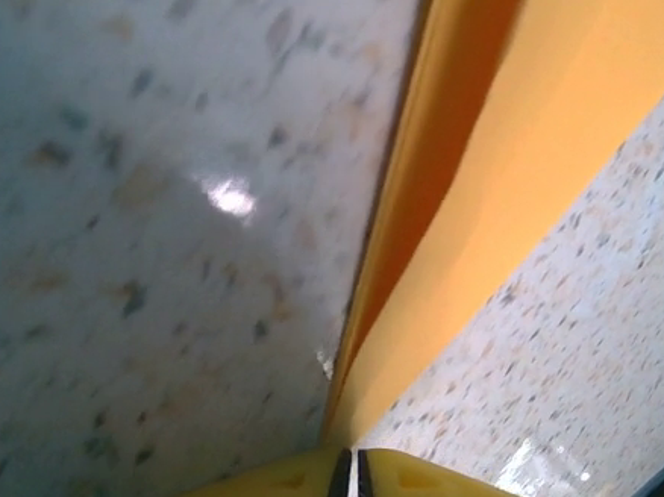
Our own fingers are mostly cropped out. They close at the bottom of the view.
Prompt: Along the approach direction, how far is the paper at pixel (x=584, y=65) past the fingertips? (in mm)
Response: 20 millimetres

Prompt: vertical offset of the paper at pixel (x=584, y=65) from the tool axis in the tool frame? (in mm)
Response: up by 59 millimetres

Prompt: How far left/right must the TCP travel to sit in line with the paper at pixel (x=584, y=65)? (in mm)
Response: right by 33 millimetres

